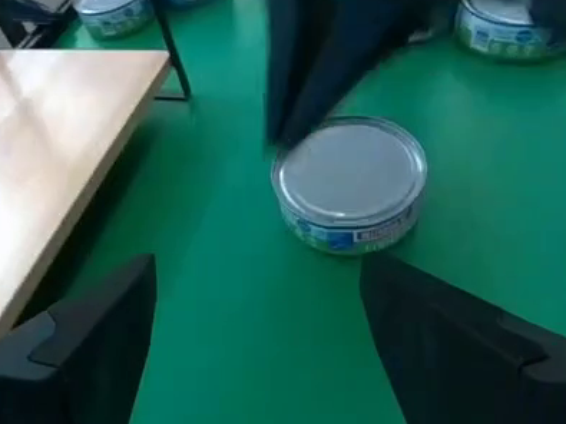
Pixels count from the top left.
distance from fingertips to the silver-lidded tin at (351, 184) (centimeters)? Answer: 12.9
